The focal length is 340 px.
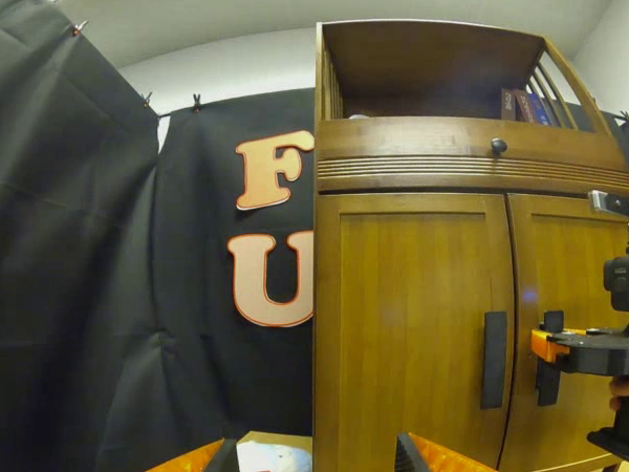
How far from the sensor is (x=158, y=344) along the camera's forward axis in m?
0.96

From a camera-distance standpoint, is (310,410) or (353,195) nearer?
(353,195)

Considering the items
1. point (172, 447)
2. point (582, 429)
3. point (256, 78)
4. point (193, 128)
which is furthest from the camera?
point (256, 78)

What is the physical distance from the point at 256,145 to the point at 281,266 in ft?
1.68

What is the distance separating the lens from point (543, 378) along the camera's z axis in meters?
0.34

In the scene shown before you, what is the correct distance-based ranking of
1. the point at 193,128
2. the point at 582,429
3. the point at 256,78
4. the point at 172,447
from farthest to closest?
the point at 256,78, the point at 193,128, the point at 172,447, the point at 582,429

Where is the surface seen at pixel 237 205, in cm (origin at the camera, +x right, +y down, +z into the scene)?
(-25.8, -12.3, 110.9)

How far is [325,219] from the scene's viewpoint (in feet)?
1.62

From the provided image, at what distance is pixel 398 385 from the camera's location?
41.4cm

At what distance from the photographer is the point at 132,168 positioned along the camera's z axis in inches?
41.08

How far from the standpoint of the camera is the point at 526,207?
436mm

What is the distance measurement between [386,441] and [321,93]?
2.271 feet

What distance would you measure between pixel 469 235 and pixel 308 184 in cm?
67.7

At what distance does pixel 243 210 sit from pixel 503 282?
860 millimetres

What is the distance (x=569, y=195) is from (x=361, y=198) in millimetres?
351

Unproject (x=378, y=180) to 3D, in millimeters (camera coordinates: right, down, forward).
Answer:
(96, -97, 497)

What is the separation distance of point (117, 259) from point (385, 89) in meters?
1.01

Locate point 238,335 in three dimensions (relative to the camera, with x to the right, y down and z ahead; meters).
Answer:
(-0.253, 0.365, 1.038)

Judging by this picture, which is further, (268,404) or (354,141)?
(268,404)

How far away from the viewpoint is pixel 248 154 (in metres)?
1.15

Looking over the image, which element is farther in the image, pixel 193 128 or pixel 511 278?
pixel 193 128

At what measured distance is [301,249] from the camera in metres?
1.01

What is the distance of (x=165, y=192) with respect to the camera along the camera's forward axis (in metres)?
1.15
